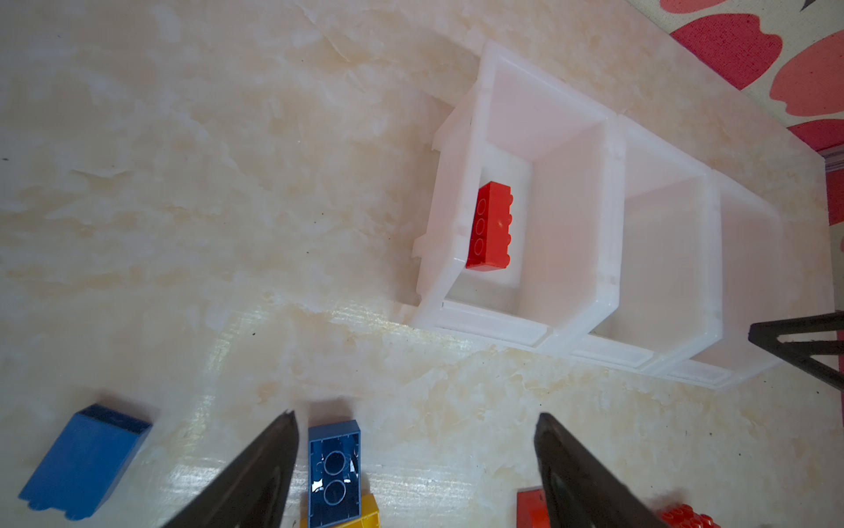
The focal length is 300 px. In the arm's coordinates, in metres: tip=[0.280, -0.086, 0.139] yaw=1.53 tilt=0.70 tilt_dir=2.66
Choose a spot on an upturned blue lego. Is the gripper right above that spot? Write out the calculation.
Upturned blue lego: pixel (335, 476)
Going straight down, the gripper lands at: (352, 360)
Gap right in the image: about -0.012 m
Gap up in the image: about -0.062 m
Image right, in the arm's axes = (cos(yaw), sin(yaw)) = (cos(1.53), sin(1.53)) = (0.041, 0.999)
Image up, in the arm's axes = (-sin(yaw), cos(yaw)) = (-0.999, 0.041)
Move = gap right * image right + gap up * image up = -0.012 * (0.041, 0.999) + (-0.062) * (-0.999, 0.041) = (0.061, -0.015) m
New position = tip + move = (0.280, -0.086) + (0.061, -0.015) = (0.341, -0.101) m
Distance to move = sqrt(0.061^2 + (-0.015)^2) = 0.063 m
Lined up (within 0.02 m)? 0.063 >= 0.02, so no
